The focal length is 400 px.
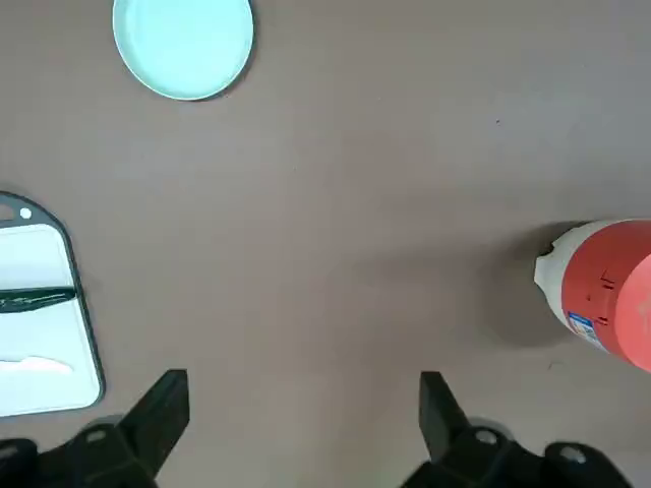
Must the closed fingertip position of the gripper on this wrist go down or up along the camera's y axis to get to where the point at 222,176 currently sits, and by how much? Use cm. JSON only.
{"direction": "up", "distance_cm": 15.3}

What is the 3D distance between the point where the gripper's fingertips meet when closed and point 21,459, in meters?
0.090

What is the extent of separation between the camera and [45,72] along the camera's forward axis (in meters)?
0.519

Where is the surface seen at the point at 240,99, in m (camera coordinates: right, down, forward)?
(-0.116, -0.202, 0.528)

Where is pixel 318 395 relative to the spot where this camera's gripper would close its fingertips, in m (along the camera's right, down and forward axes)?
(-0.005, 0.178, 0.459)

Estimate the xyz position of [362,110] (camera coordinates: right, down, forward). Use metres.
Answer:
(0.048, -0.189, 0.533)

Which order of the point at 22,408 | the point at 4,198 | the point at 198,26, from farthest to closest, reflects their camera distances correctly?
the point at 22,408
the point at 4,198
the point at 198,26

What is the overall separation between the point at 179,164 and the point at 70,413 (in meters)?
0.433

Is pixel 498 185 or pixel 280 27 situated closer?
pixel 280 27

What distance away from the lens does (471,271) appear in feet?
1.898

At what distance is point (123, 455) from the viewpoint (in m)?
0.086

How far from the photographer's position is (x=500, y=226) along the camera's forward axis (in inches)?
22.27

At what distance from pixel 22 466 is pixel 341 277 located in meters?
0.496

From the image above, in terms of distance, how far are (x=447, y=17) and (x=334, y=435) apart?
63.0 cm

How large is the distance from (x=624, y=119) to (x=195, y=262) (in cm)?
63.2

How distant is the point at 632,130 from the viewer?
541mm

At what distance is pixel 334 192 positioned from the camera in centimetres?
55.4

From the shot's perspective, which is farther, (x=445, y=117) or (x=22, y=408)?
(x=22, y=408)

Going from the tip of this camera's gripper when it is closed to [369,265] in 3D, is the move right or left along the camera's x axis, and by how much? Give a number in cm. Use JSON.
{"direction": "right", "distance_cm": 7.0}

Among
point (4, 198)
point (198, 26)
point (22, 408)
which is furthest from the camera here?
point (22, 408)

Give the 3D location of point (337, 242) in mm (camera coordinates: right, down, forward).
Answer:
(14, -10, 568)

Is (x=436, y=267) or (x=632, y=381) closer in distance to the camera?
(x=436, y=267)

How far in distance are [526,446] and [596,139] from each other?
0.486 meters

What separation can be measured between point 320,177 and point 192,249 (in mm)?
211

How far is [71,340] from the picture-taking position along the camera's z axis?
0.587 metres

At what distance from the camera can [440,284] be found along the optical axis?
0.582 meters

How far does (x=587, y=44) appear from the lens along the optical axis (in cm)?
51.9
